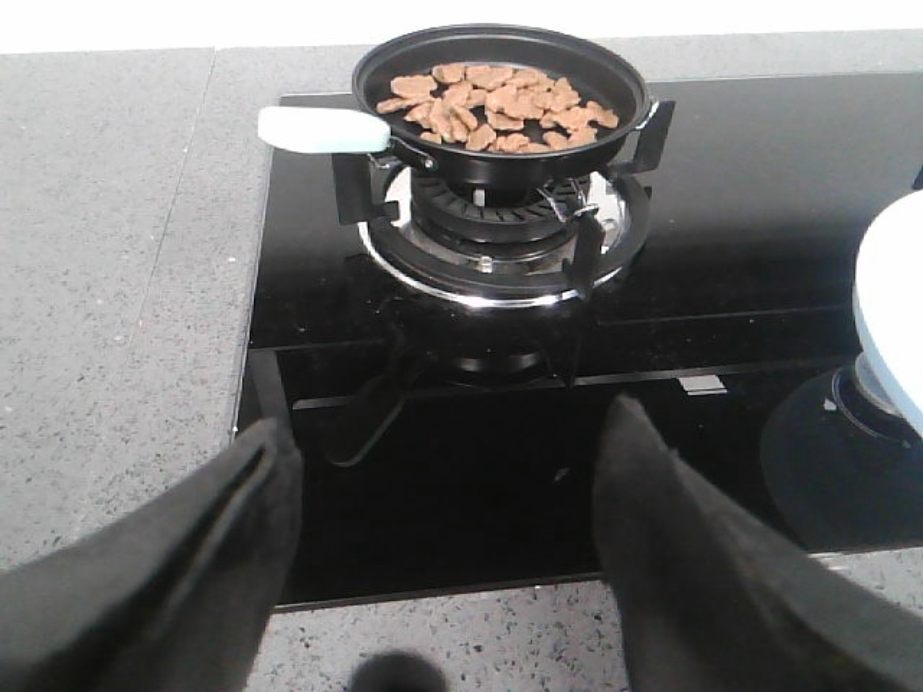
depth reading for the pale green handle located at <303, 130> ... 11.5 inches
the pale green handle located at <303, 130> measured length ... 2.4 inches
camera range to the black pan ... 17.1 inches
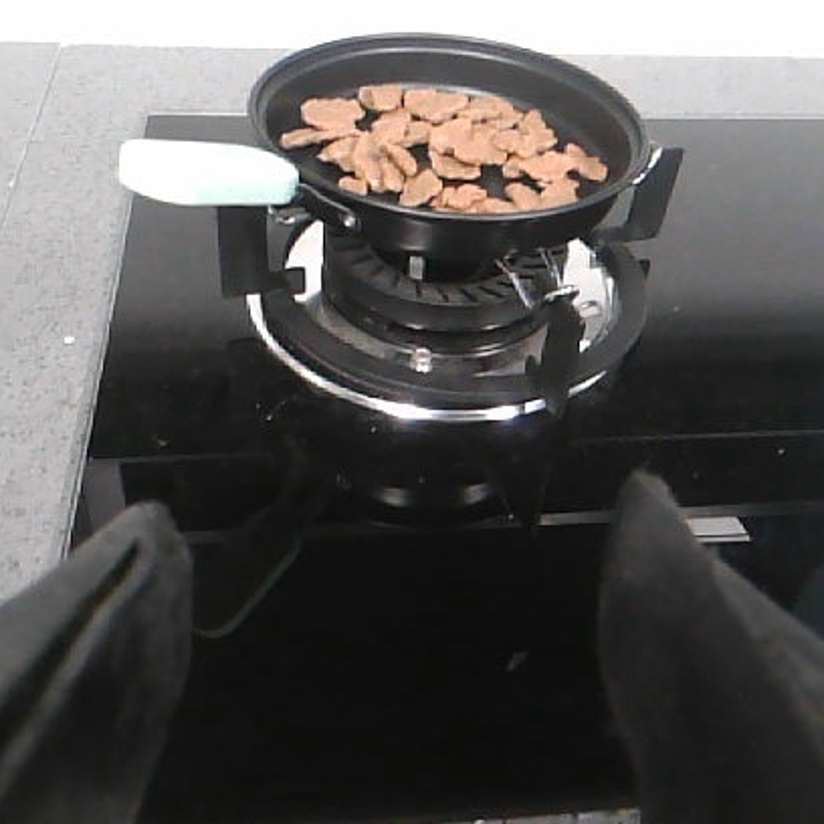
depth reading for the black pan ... 17.6 inches
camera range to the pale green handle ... 11.8 inches
